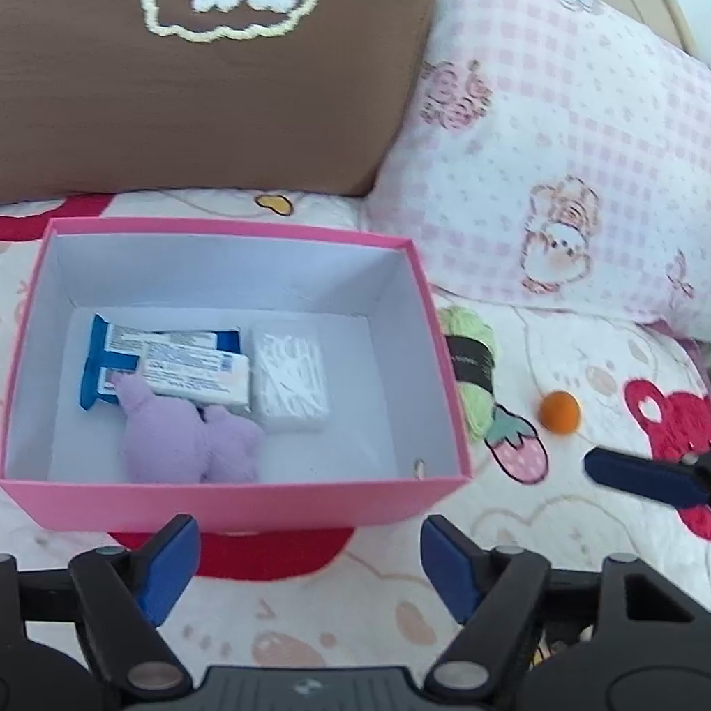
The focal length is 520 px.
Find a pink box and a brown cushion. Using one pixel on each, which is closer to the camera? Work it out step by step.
Pink box: pixel (231, 501), depth ≈ 29.1 cm
Brown cushion: pixel (133, 91), depth ≈ 38.7 cm
Depths: 29.1 < 38.7
Closer to the camera: pink box
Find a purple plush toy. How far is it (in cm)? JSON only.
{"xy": [187, 441], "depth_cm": 34.6}
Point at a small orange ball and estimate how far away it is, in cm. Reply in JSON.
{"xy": [560, 410], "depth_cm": 45.2}
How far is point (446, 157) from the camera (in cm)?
45.3
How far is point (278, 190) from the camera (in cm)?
52.6
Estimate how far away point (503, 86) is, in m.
0.410
